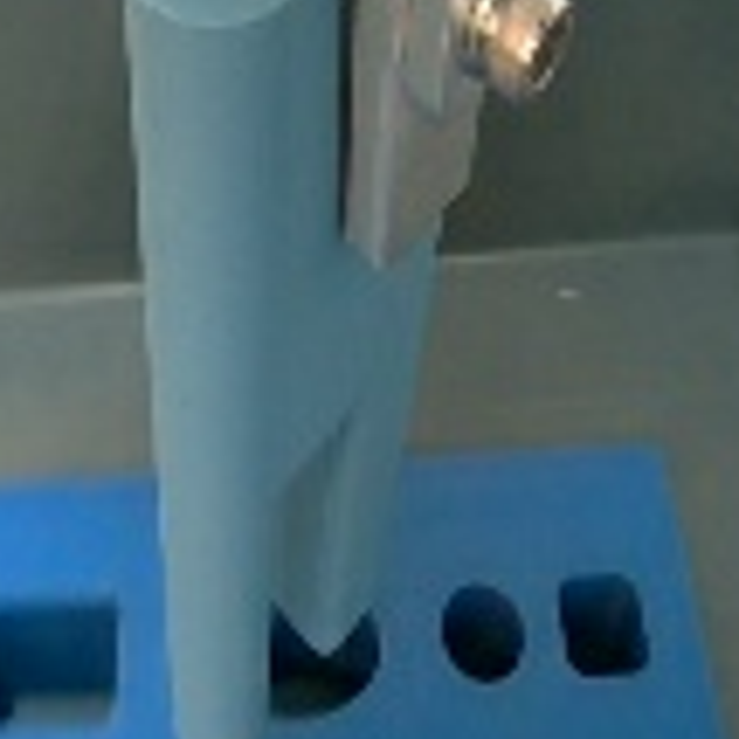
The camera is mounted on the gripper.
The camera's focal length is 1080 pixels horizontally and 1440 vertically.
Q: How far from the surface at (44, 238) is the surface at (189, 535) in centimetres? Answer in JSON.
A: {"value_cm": 25.8}
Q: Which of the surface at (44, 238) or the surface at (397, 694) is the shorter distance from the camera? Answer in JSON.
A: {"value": "surface at (397, 694)"}
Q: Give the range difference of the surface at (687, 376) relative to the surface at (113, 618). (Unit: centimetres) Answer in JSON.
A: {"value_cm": 10.2}
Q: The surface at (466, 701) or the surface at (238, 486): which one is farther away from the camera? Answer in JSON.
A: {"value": "surface at (466, 701)"}
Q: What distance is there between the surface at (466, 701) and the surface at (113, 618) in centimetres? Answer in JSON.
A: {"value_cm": 10.0}
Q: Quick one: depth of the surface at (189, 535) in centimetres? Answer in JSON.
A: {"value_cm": 16.9}
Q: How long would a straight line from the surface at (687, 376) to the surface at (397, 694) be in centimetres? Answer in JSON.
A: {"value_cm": 17.0}
